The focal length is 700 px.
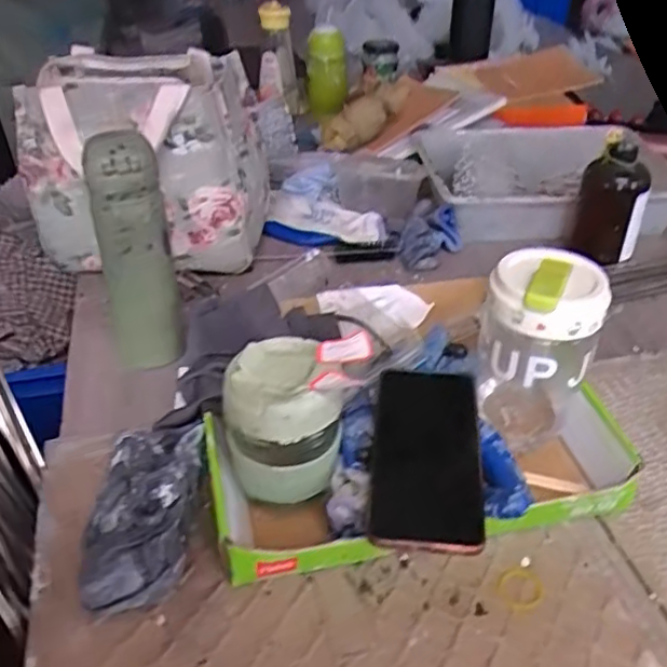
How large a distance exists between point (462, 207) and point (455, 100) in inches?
10.66

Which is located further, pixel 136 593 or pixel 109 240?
pixel 109 240

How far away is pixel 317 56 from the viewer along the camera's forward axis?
1.138 metres

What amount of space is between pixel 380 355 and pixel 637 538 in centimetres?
23.6

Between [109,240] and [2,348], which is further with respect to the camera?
[2,348]

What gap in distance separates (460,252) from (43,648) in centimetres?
60.5

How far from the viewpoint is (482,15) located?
4.097ft

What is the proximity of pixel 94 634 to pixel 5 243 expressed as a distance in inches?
30.01

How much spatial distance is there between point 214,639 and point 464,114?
78.7 centimetres

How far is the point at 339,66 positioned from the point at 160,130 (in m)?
0.549

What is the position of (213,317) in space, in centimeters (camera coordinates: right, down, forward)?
(-11.2, -1.5, 65.1)

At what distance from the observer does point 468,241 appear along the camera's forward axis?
86.8 cm

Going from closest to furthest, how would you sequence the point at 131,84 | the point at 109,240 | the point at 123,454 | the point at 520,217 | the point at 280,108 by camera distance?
the point at 123,454
the point at 109,240
the point at 131,84
the point at 520,217
the point at 280,108

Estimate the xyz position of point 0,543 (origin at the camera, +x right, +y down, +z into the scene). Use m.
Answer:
(-0.327, 0.206, 0.690)

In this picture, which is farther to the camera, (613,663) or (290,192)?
(290,192)

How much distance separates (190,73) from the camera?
29.57 inches

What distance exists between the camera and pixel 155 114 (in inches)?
26.63

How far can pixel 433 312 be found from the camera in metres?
0.683

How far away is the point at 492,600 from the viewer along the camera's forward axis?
18.28 inches

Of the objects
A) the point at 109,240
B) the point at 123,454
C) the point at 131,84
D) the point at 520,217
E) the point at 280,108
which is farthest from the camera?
the point at 280,108

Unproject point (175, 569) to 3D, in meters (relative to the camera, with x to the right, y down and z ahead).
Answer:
(-0.102, 0.151, 0.450)

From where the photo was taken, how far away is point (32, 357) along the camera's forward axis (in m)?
0.952

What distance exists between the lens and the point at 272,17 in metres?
1.063
